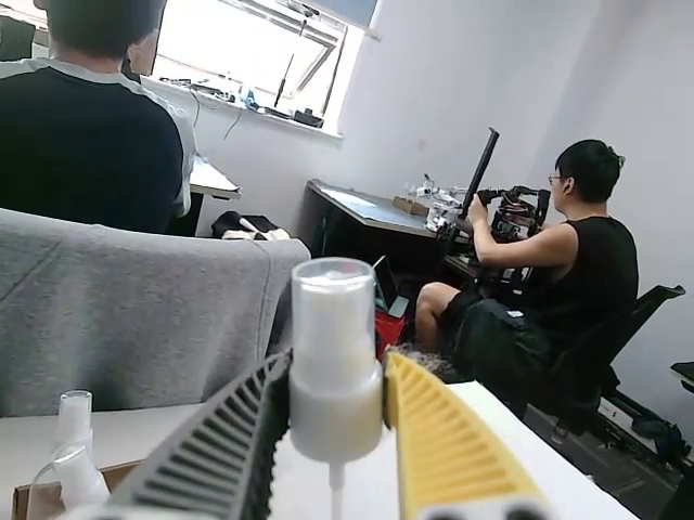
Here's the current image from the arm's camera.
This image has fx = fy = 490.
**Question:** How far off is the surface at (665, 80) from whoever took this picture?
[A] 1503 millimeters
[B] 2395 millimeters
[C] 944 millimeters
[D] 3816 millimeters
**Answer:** B

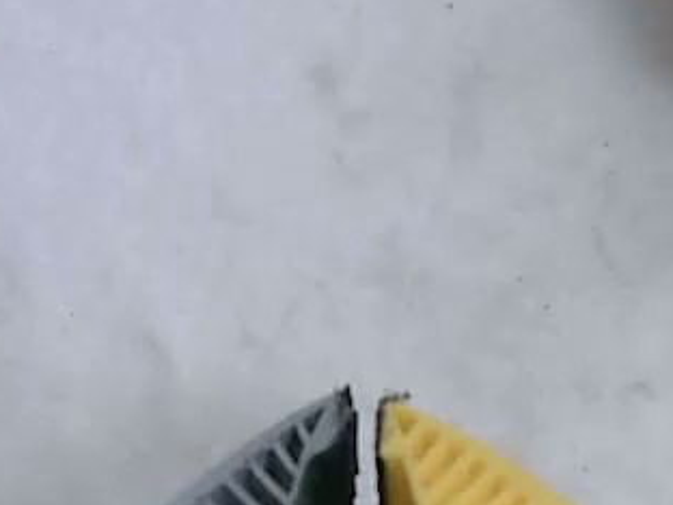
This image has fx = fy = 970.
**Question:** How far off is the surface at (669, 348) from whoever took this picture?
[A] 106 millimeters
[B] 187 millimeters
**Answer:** B

